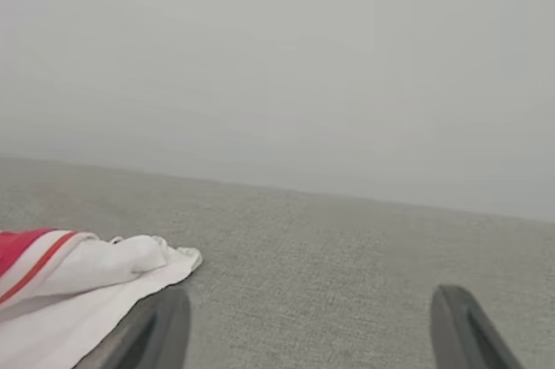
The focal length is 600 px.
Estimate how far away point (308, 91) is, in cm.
56.0
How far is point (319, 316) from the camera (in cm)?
31.0
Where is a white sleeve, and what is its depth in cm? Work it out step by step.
Position in the image: (42, 333)
Opposite edges: (46, 278), (98, 342)
Span in the image = sqrt((98 - 46)^2 + (342 - 278)^2) = 82 px
Actual span ≈ 4.3 cm
Depth = focal length * actual span / span in the image = 600 * 4.3 / 82 = 31.5 cm
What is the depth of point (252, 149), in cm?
61.6
